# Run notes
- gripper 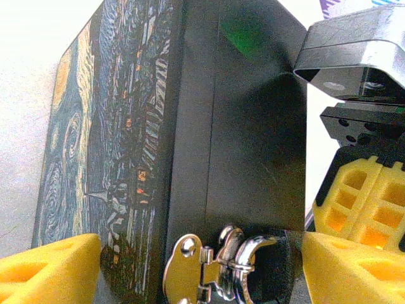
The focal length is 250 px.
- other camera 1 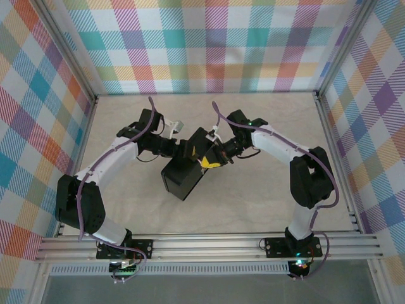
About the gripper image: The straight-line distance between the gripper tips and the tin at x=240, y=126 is 47 millimetres.
